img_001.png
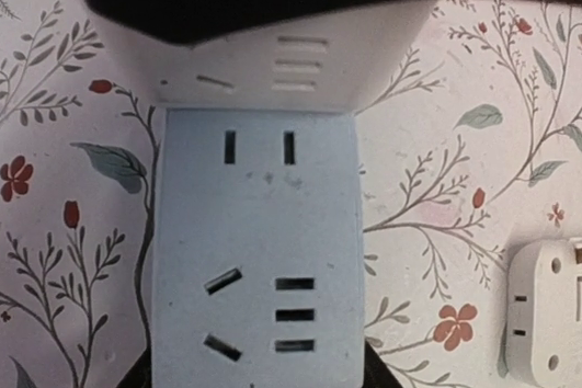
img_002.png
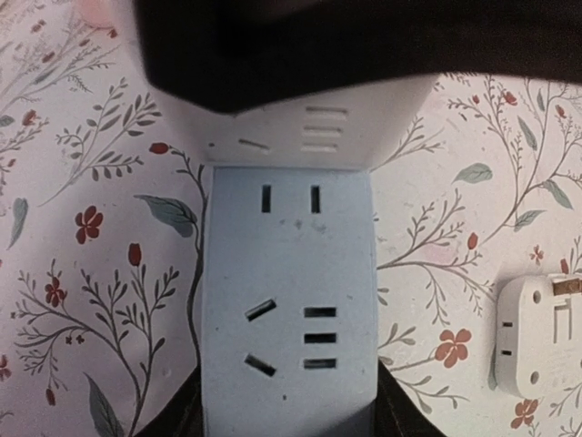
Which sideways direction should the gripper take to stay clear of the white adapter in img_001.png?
Left.
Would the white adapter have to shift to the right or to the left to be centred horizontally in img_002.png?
Left.
